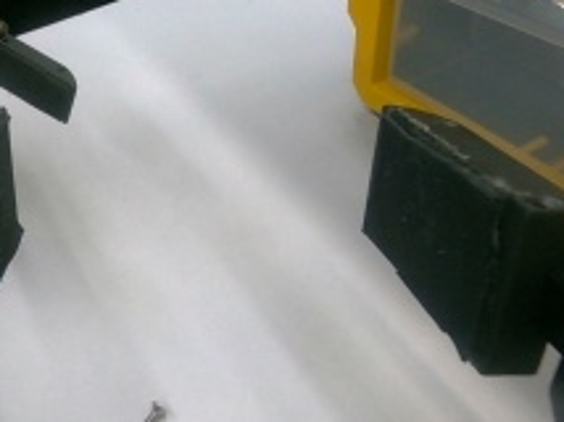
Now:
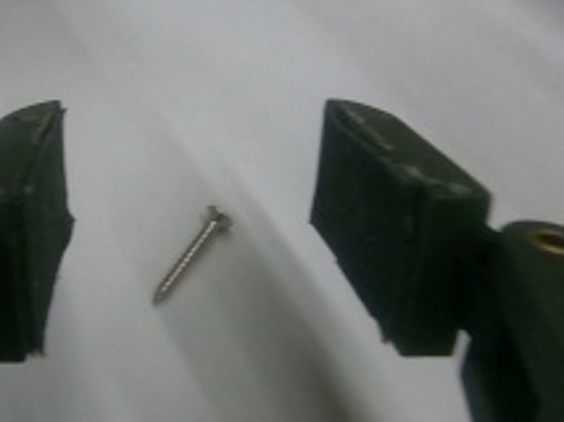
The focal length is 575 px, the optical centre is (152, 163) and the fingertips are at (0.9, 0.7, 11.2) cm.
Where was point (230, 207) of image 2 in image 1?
[168, 399]
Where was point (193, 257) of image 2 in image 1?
out of view
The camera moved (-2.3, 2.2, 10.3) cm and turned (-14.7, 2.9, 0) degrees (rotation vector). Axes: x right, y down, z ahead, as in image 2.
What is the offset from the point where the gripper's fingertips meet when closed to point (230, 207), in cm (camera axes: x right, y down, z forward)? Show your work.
In image 1: (168, 399)
Lens distortion: small
Corrected for the turn = (168, 399) rotated by (14.7, -2.9, 0) degrees = (139, 240)
Disparity in x = 139 - 230 = -91 px
Pixels from centre = 139 - 152 = -13 px
Depth = (focal length · move right - pixels from centre · move ahead) / disparity = (575 · (-2.3) - (-13) · 10.3) / (-91) = (-1322.5 - (-133.9)) / (-91) = -1188.6 / (-91) = 13.1 cm
Right of the camera = (x - centre x) · depth / focal length = (230 - 152) · 13.1 / 575 = 1.8 cm
Down from the camera = (y - centre y) · depth / focal length = (207 - 163) · 13.1 / 575 = 1.0 cm
Offset = (right, down, depth) - fingertips = (1.8, 1.0, 13.1) - (0.9, 0.7, 11.2) = (0.9, 0.3, 1.9) cm
If I closed now, would that point be between the fingertips? no
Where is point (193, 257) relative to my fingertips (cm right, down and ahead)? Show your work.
In image 1: out of view, so can't triangulate
Depth by eye ≈ 12.6 cm
Right of the camera = (x - centre x) · depth / focal length = (193 - 152) · 12.6 / 575 = 0.9 cm
Down from the camera = (y - centre y) · depth / focal length = (257 - 163) · 12.6 / 575 = 2.1 cm
Offset = (right, down, depth) - fingertips = (0.9, 2.1, 12.6) - (0.9, 0.7, 11.2) = (0.0, 1.4, 1.4) cm
If I closed now, would that point be between the fingertips? maybe
